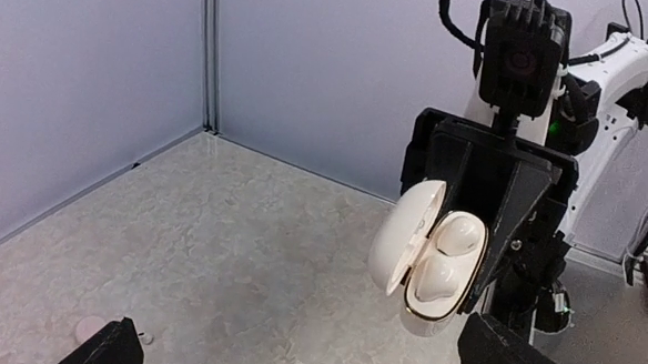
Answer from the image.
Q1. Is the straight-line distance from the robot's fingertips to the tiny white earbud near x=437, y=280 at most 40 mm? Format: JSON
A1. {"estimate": false}

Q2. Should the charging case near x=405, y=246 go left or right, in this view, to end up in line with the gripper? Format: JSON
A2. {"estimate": "left"}

